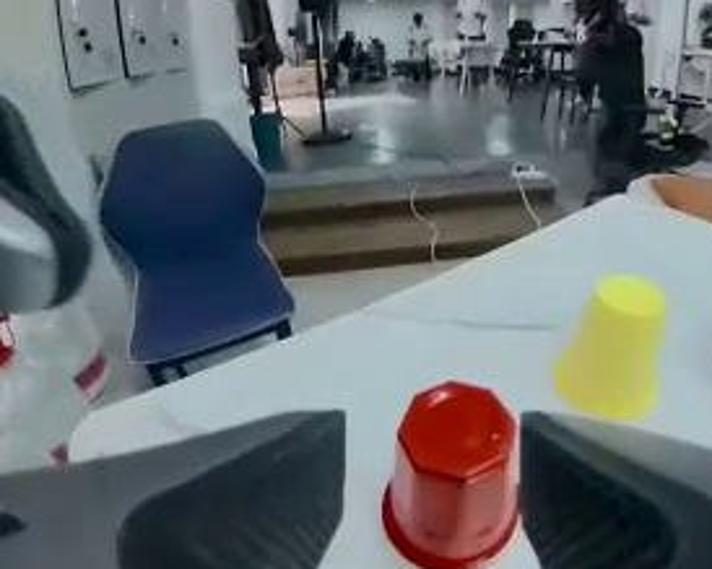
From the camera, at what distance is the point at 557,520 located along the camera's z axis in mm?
79

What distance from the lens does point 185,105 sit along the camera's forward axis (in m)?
1.474

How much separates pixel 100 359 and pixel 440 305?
3.956ft

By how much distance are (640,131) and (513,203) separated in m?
0.883

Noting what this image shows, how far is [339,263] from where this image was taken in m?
1.854

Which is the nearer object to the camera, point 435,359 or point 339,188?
point 435,359

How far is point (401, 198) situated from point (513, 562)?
6.362ft

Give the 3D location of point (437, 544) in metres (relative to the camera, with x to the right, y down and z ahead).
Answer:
(0.033, 0.121, 0.166)

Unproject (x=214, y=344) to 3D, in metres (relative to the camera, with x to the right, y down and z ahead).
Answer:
(-0.315, 0.136, 0.881)

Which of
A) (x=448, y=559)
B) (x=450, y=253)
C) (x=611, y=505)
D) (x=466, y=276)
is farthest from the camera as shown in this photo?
(x=450, y=253)

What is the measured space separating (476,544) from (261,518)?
0.137m

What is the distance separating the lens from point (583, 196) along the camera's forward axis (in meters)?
2.065

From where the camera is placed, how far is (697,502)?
0.047m

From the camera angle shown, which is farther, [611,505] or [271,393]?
[271,393]

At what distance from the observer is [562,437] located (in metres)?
0.080

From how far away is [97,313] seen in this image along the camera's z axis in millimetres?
1155

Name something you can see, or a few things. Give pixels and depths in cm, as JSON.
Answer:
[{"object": "red cup", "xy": [450, 476], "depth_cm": 14.1}]

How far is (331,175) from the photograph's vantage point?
231.0 centimetres
